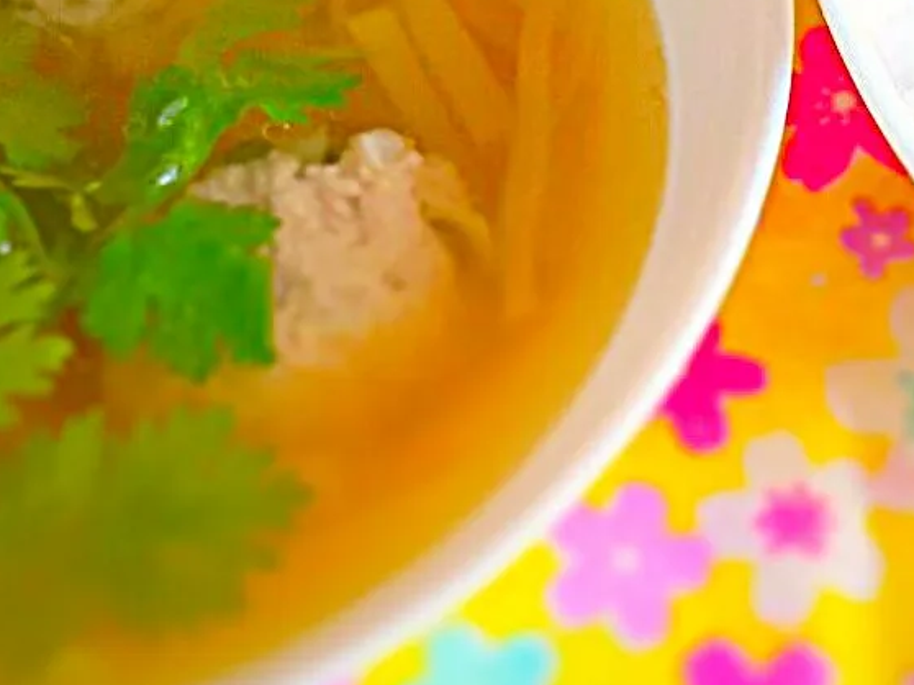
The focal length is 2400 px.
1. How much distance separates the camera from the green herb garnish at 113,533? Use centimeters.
25.0 cm
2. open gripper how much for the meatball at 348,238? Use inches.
1.0 in
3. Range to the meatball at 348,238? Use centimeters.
27.2 cm
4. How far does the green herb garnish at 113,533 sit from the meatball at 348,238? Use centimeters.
4.3 cm
